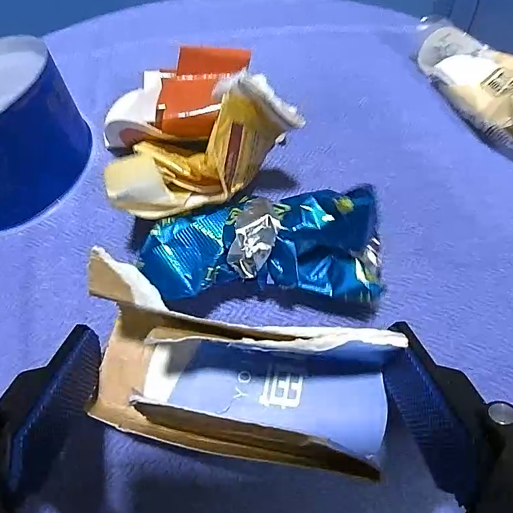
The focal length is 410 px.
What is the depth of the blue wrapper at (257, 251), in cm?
12.6
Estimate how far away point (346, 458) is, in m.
0.092
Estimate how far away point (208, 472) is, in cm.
11.0
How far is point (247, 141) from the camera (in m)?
0.138
